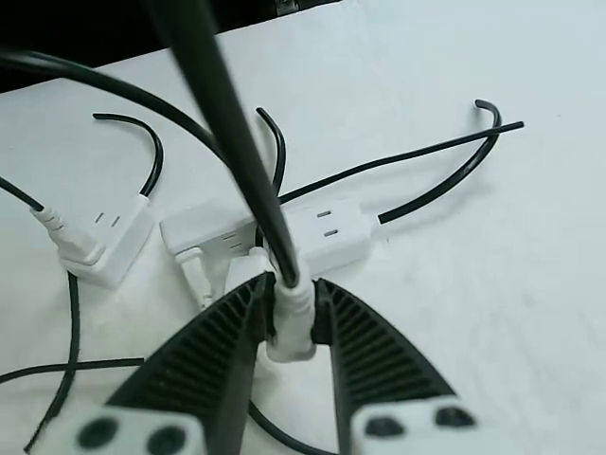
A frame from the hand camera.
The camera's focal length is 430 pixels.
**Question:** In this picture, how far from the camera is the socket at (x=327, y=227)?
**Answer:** Approximately 20.8 cm.

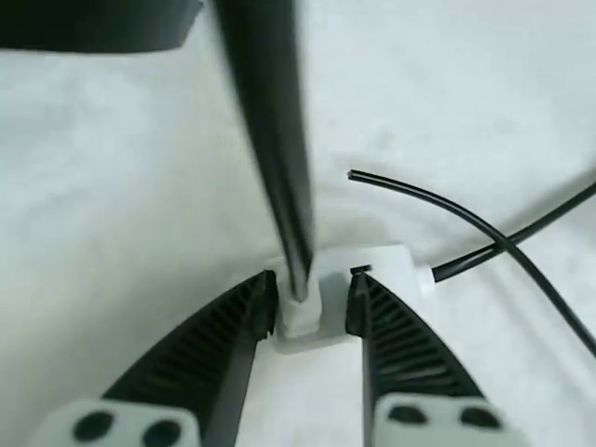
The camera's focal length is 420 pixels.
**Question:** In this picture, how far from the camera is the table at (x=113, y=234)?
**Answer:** Approximately 15.4 cm.

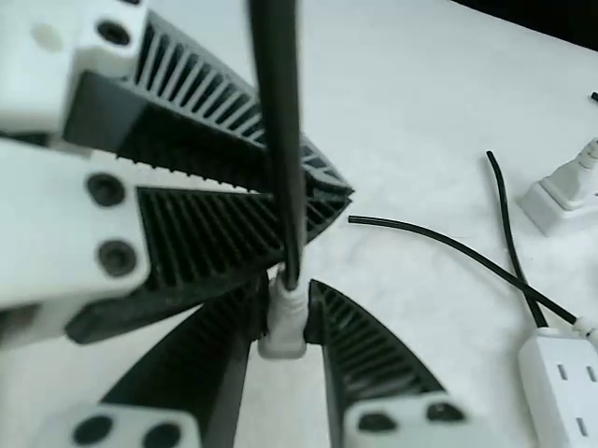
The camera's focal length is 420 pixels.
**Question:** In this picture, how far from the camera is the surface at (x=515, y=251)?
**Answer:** Approximately 24.3 cm.

